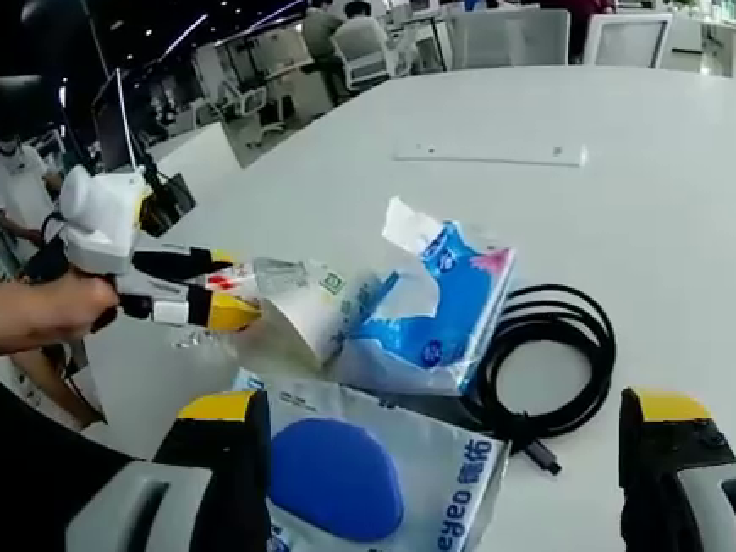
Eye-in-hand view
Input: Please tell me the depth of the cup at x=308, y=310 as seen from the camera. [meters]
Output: Around 0.266 m.
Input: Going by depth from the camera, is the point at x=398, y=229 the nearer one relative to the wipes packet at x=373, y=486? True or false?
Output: False.
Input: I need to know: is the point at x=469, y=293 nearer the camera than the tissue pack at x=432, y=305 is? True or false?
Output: False.
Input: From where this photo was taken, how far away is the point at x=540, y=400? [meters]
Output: Depth: 0.206 m.
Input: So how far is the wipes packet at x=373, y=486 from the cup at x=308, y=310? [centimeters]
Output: They're about 13.3 cm apart.
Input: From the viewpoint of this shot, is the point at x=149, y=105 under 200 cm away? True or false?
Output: False.
